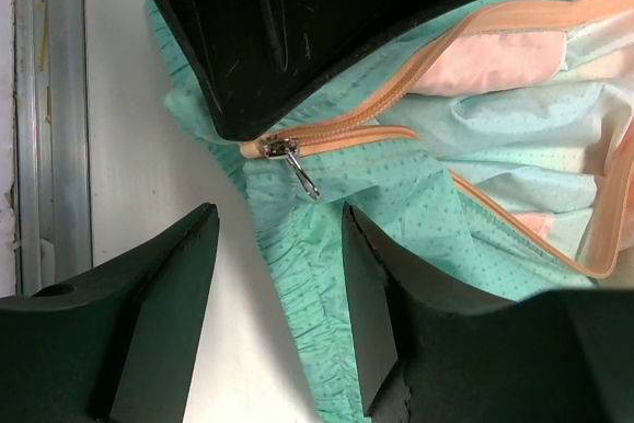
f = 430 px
<question>If the jaws kept going straight ahead, would they pass within 4 cm of the metal zipper slider? Answer yes or no.</question>
<answer>Yes</answer>
<question>If the jaws kept going straight ahead, would they pass within 3 cm of the teal fabric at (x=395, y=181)? Answer yes or no.</question>
<answer>No</answer>
<question>How much more forward travel do the fingers need to be level with the metal zipper slider?</question>
<answer>1.6 cm</answer>
<question>If the gripper moves 4 cm in the direction it points, is it still short of the teal fabric, or not? Answer yes or no.</question>
<answer>No</answer>
